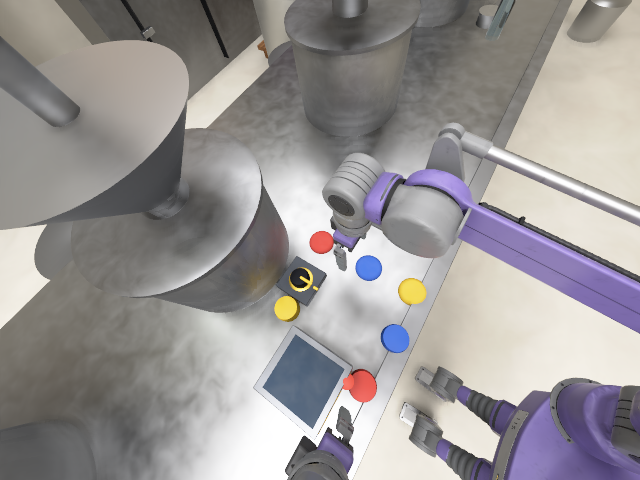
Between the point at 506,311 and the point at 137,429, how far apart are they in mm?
1751

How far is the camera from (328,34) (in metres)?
0.71

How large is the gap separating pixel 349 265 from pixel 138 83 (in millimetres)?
611

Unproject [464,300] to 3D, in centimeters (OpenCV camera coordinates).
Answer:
(87.5, 36.6, 145.6)

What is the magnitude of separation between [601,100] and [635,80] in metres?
0.39

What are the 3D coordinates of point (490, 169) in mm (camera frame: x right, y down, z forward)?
(576, -238, 813)

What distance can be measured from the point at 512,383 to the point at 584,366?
385 mm

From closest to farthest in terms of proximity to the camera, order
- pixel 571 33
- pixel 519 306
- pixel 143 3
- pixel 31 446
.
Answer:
1. pixel 31 446
2. pixel 519 306
3. pixel 143 3
4. pixel 571 33

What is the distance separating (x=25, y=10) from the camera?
2087 mm

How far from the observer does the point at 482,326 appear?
4.557ft

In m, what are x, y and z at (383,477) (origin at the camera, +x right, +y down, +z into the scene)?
(0.309, 1.155, 1.170)

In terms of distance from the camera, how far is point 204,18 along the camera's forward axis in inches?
92.04

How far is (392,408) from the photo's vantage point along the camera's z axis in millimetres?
1278

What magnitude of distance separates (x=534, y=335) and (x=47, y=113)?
1988 millimetres

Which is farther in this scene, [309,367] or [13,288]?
[13,288]

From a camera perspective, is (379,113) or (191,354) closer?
(191,354)

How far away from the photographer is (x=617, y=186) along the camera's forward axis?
1646 mm

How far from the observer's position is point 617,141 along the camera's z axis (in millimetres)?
1789

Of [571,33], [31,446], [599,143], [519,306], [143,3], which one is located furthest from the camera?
[571,33]

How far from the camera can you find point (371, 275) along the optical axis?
2.320ft

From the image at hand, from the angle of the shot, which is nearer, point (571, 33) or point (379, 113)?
point (379, 113)

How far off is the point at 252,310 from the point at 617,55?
369.3cm

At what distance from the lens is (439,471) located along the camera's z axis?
1.16 m
